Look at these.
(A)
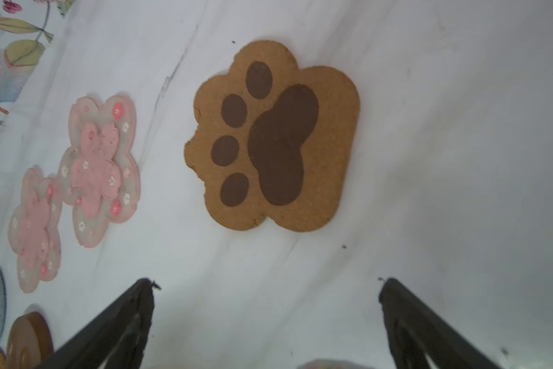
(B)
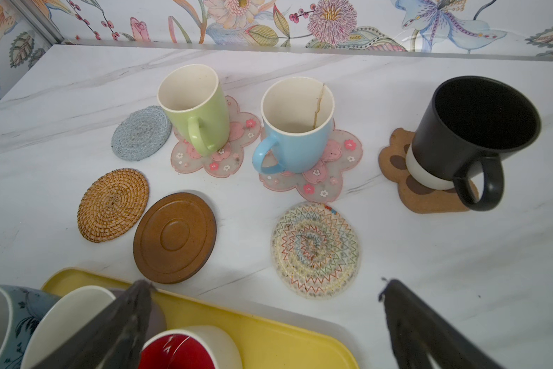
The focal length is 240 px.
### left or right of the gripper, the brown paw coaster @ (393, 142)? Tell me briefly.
Easy: right.

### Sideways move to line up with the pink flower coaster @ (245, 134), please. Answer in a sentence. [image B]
It's 26 mm left.

